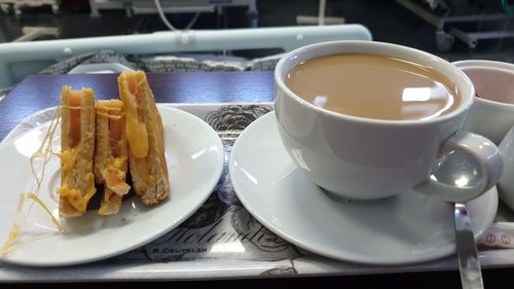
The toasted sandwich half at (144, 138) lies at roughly 35.2 centimeters from the camera.
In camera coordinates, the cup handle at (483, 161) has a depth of 29.3 centimeters.
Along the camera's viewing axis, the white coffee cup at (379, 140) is 29.6 centimeters out.
